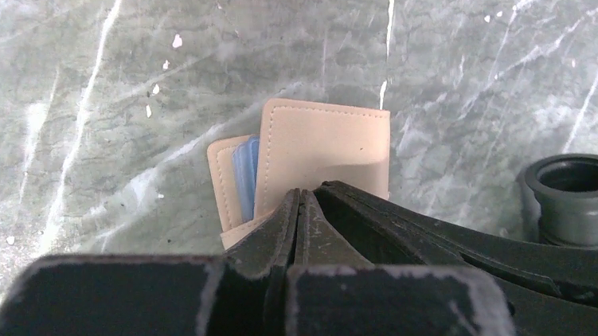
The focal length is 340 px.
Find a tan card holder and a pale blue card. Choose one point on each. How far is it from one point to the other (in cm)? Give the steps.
Tan card holder: at (323, 149), depth ≈ 16.0 cm
Pale blue card: at (246, 171), depth ≈ 15.2 cm
Gap across the image ≈ 3.6 cm
Depth gap = 16.0 − 15.2 = 0.8 cm
Straight-line distance = √(gap across the image² + depth gap²) = √(3.6² + 0.8²) = 3.7 cm
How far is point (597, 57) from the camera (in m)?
0.254
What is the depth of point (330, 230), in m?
0.096
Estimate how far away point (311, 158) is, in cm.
15.8
